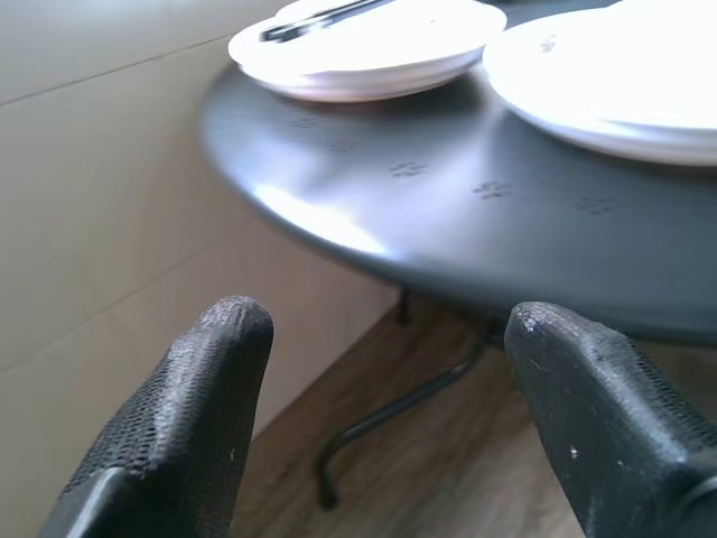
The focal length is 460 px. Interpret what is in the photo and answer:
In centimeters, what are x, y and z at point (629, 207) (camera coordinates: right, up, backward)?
(13.0, 3.0, -22.1)

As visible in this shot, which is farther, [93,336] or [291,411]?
[291,411]

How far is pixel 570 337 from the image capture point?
3.10 inches

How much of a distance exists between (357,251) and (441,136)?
12.0 centimetres

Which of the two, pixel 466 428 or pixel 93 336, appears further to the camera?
pixel 466 428

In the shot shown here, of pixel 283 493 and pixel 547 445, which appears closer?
pixel 547 445

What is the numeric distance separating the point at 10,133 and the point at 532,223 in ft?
1.474

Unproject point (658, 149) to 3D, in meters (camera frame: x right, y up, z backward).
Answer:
(0.143, 0.058, -0.219)

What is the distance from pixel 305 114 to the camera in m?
0.342

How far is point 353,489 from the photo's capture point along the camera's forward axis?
2.625ft

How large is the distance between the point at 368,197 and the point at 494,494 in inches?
27.87

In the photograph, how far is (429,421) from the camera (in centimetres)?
85.1

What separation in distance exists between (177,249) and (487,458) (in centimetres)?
62.8

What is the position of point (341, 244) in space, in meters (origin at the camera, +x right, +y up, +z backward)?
(-0.010, 0.012, -0.229)

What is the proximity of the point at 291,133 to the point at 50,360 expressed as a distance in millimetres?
418

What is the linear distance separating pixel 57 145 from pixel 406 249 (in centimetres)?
39.9

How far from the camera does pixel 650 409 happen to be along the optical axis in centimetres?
6.1

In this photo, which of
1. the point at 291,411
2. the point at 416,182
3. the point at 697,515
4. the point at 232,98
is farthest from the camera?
the point at 291,411

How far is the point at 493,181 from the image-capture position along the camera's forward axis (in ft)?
0.828

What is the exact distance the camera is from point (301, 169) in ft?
0.927

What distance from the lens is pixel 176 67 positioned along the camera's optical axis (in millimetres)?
491

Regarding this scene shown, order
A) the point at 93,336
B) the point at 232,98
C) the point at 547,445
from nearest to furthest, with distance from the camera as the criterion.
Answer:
the point at 547,445
the point at 232,98
the point at 93,336

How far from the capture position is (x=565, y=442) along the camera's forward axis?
0.078 meters
